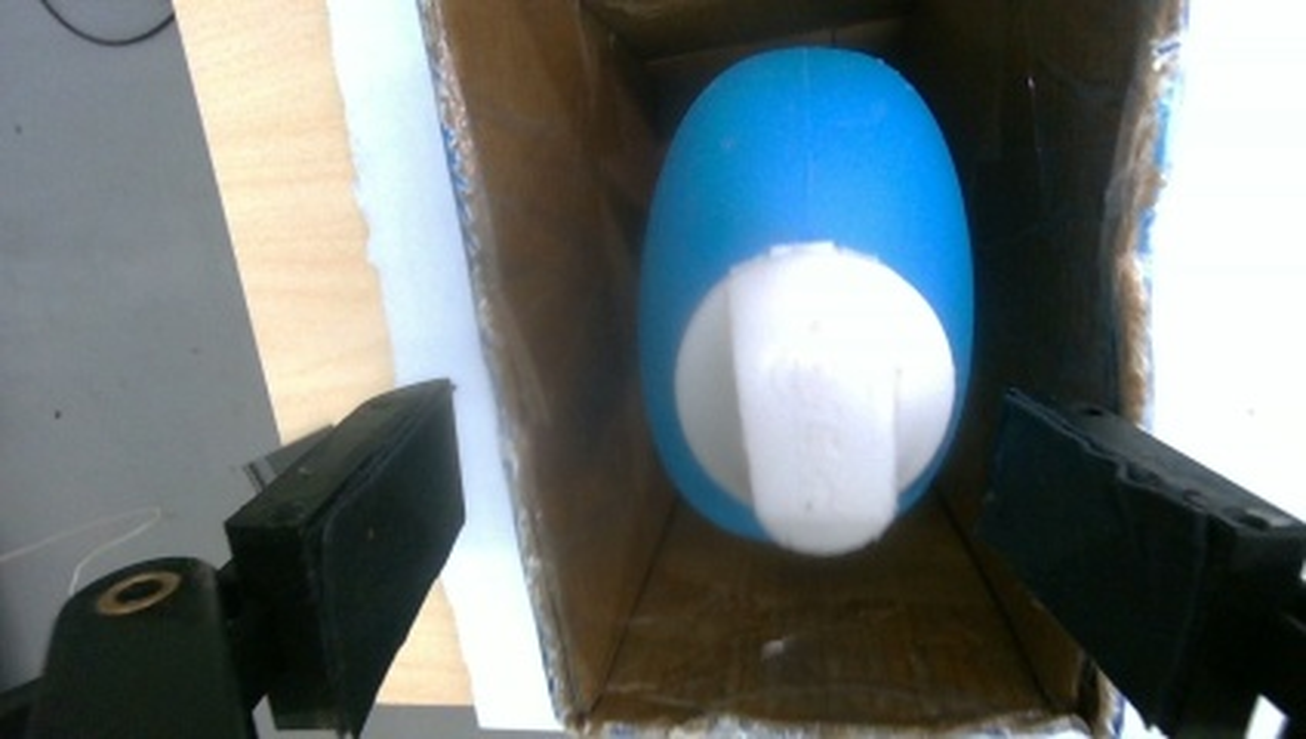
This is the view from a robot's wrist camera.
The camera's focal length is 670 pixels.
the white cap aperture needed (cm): 3.2
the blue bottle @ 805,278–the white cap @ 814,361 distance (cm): 1.0
